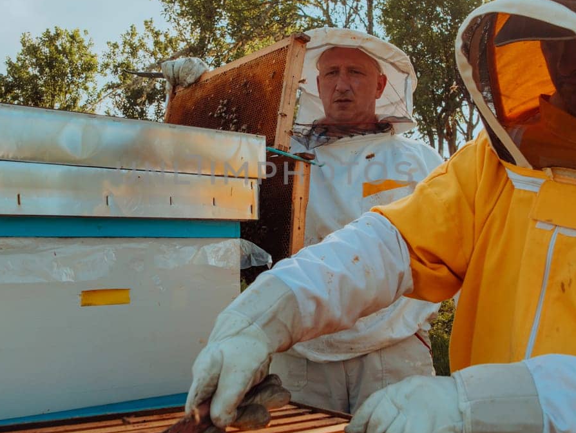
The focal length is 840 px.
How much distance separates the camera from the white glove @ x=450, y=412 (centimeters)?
About 95 centimeters.
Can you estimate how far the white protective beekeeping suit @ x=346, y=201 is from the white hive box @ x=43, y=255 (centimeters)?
I get 93 centimeters.
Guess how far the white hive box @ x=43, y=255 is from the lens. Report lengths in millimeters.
I'd say 1164 millimeters.
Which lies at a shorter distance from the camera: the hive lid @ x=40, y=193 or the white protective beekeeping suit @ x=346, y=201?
I'd say the hive lid.
